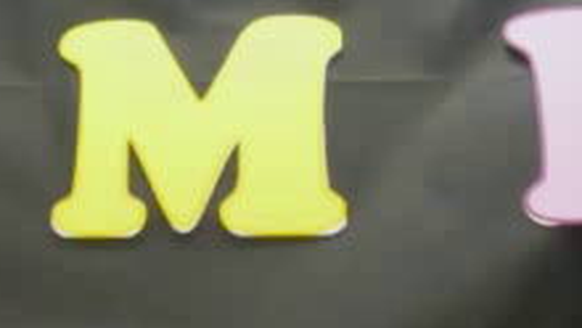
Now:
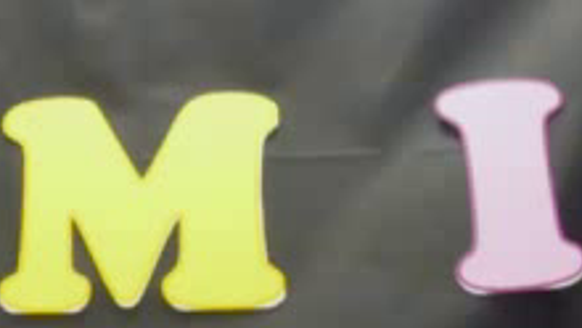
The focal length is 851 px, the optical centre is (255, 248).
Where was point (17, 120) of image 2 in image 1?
[73, 42]
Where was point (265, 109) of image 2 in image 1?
[328, 33]
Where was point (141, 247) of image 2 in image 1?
[199, 171]
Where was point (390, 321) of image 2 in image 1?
[454, 251]
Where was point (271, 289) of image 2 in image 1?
[332, 216]
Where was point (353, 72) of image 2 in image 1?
out of view
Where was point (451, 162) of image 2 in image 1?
[518, 90]
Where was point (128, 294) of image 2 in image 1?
[185, 219]
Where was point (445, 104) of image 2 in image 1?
[513, 31]
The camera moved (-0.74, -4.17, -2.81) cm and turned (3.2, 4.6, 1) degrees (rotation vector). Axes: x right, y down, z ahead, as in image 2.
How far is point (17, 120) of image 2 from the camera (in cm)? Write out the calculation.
Same point in image 1: (73, 42)
Lens distortion: too large to triangulate
Depth ~ 102.3 cm
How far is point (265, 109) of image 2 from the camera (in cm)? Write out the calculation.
Same point in image 1: (328, 33)
Lens distortion: too large to triangulate
Depth ~ 103.7 cm
